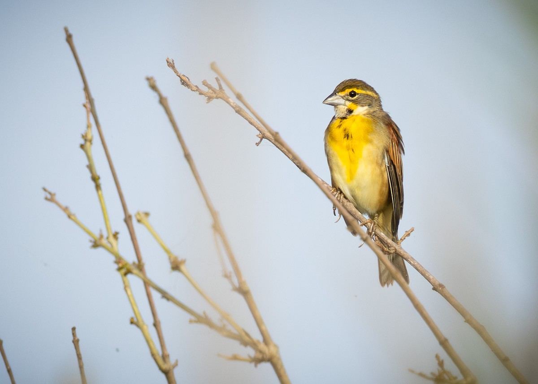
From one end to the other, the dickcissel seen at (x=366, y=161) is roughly fourteen centimetres.
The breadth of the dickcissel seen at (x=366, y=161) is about five centimetres.
